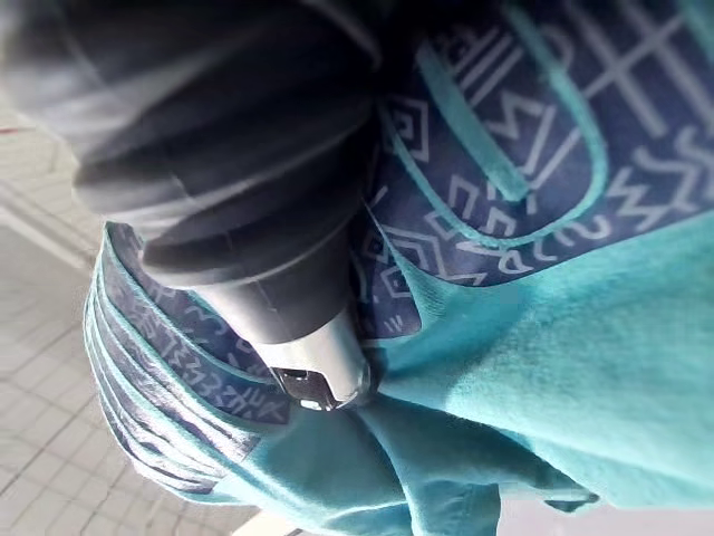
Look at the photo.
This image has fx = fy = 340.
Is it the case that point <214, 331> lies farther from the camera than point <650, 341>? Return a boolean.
true
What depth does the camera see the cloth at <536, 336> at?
6.4 cm
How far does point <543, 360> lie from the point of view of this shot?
6.5 cm
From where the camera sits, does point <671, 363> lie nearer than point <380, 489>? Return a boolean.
true
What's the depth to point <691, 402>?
4.8 cm
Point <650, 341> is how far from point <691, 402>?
1.0 cm
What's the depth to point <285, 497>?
10.2 cm
